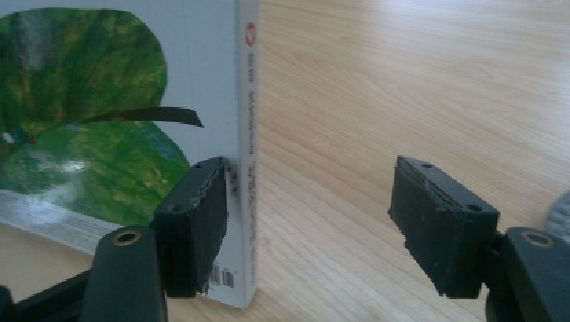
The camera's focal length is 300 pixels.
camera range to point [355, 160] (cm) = 20
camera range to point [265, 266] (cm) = 16
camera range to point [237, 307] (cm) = 15
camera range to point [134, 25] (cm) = 9
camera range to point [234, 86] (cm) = 10
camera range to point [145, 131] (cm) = 11
